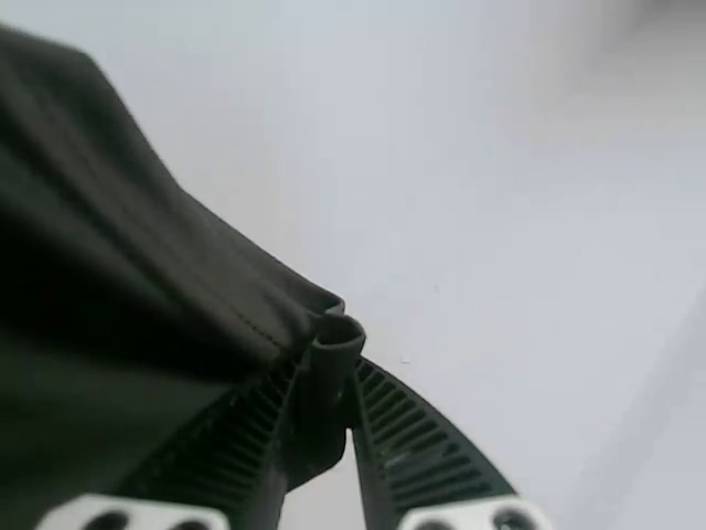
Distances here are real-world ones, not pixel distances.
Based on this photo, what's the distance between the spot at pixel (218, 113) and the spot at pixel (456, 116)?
The distance is about 28.7 cm.

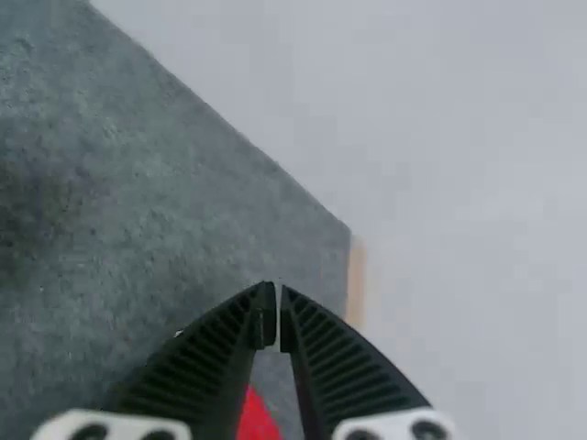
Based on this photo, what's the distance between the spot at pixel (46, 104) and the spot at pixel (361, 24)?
The distance is about 28.3 cm.

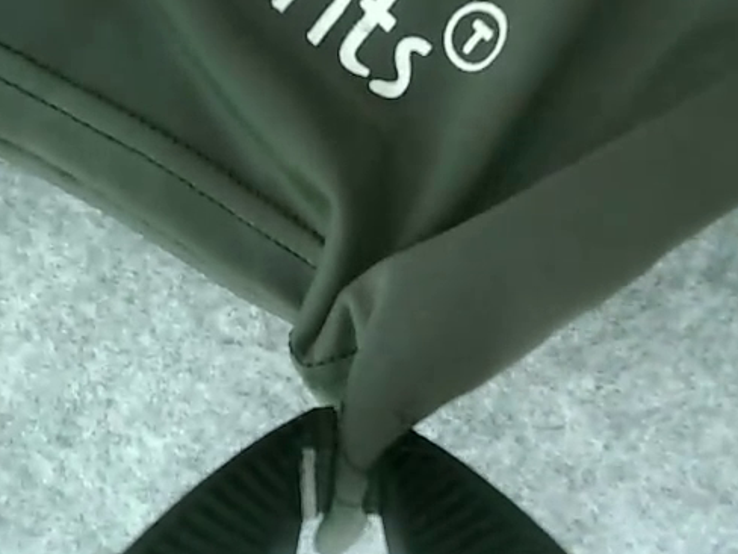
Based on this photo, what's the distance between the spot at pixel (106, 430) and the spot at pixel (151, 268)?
The distance is about 4.1 cm.

